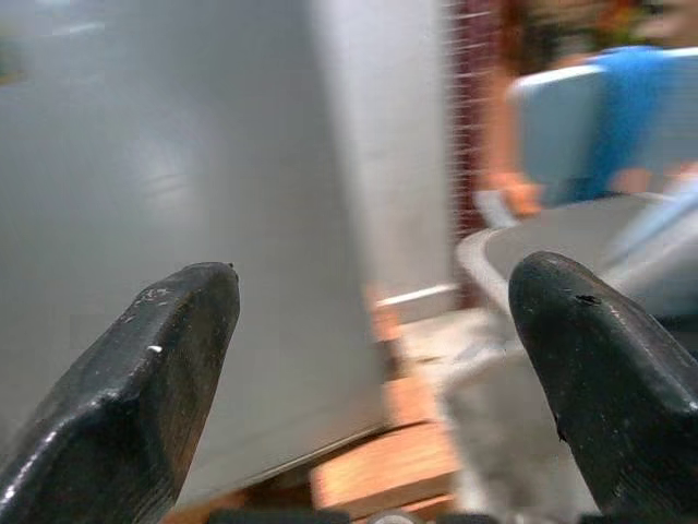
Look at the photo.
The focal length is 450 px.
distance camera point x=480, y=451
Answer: 0.767 m, roughly.
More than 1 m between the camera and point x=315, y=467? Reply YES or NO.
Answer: NO
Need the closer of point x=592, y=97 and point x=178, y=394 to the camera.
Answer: Point x=178, y=394, it seems.
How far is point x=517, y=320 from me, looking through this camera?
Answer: 0.101 m, roughly.
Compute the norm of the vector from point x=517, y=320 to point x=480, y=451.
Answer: Around 0.758 m.
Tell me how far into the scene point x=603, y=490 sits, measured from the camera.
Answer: About 0.070 m.
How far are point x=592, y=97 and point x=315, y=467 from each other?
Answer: I get 0.814 m.
